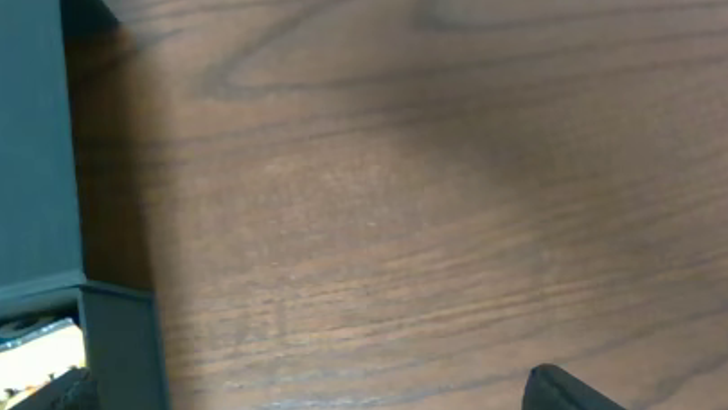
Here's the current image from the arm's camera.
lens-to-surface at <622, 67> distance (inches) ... 13.4
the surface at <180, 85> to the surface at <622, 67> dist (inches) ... 10.2
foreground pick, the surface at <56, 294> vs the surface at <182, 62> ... surface at <56, 294>
